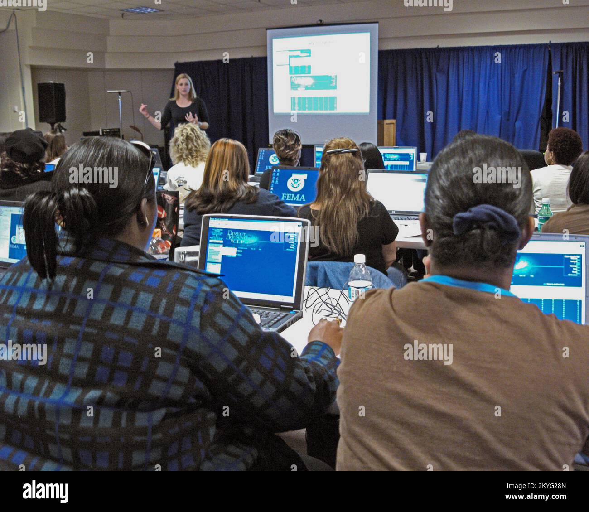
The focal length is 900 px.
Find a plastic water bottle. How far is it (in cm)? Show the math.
Pixel: (359, 278)
Edge pixels: (354, 300), (361, 254)
Span in the image = √((361 − 354)² + (300 − 254)²) = 47 px
True span ≈ 13.5 cm
Distance from the camera = focal length × true span / span in the image = 900 × 13.5 / 47 = 258.5 cm
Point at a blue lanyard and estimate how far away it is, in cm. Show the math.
Pixel: (467, 284)
Edge pixels: (422, 280), (514, 295)
Span in the image = √((514 − 422)² + (295 − 280)²) = 93 px
True span ≈ 16.6 cm
Distance from the camera = focal length × true span / span in the image = 900 × 16.6 / 93 = 160.6 cm
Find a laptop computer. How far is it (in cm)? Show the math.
Pixel: (253, 255)
Edge pixels: (215, 214), (302, 314)
Span in the image = √((302 − 215)² + (314 − 214)²) = 133 px
True span ≈ 35.7 cm
Distance from the camera = focal length × true span / span in the image = 900 × 35.7 / 133 = 241.6 cm
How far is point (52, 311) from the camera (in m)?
1.698
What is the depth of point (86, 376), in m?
1.664
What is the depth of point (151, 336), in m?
1.674
